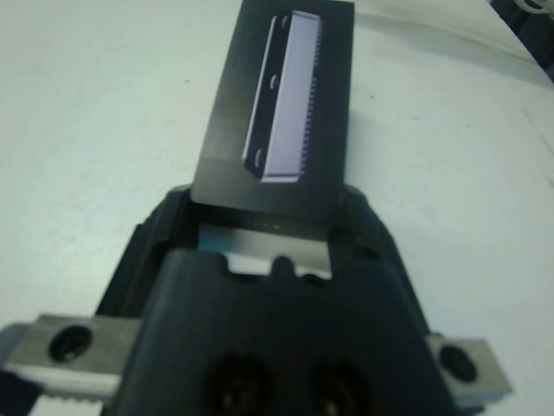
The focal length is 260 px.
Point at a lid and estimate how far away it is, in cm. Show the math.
Position in the image: (286, 112)
Endpoints: (217, 93), (347, 115)
Size in pixels = √((347 - 217)² + (115 - 93)²) = 132 px
Real size ≈ 5.4 cm
Distance = focal length · real size / size in pixels = 260 · 5.4 / 132 = 10.6 cm
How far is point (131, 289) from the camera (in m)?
0.06
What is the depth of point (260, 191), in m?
0.09
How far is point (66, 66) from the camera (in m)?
0.18
